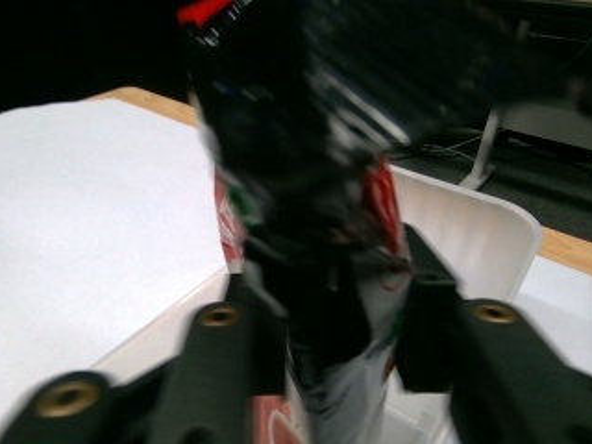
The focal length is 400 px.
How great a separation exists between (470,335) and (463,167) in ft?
6.193

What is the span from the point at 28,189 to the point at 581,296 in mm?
494

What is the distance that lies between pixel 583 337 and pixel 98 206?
1.319 ft

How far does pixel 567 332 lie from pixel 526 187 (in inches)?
63.70

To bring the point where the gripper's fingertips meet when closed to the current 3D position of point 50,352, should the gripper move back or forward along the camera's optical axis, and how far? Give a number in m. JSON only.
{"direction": "forward", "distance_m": 0.139}

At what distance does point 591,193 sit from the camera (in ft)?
5.380

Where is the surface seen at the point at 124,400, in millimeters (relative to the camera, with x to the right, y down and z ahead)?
(-27, 28, 62)

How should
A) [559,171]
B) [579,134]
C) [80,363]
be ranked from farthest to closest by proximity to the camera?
[559,171], [579,134], [80,363]

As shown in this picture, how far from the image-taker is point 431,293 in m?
0.078

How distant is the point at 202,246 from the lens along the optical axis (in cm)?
33.1

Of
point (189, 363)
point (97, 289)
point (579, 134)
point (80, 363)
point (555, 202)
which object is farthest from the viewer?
point (555, 202)

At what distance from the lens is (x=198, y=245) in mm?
334

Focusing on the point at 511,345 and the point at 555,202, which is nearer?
the point at 511,345

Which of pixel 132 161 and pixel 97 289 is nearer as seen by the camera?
pixel 97 289

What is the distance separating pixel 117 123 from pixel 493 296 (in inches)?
18.99

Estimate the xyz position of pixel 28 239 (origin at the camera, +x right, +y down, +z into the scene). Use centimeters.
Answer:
(-22.5, 1.5, 33.6)

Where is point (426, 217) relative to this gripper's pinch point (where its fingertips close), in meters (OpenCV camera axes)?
(0.072, -0.009, 0.137)

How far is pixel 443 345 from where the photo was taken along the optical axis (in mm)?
79

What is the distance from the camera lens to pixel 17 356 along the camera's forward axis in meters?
0.248

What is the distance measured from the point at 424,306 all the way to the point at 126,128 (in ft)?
1.670

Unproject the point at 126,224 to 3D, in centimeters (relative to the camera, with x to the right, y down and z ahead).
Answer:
(-14.9, 0.2, 35.3)

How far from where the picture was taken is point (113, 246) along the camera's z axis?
0.330 m

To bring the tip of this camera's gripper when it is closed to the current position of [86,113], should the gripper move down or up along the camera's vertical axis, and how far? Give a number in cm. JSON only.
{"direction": "up", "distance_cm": 15.3}

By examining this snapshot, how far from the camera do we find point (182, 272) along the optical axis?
30.8 centimetres

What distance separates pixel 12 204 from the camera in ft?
1.233

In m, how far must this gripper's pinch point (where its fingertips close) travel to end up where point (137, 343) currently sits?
0.191

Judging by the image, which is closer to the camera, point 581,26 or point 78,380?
point 78,380
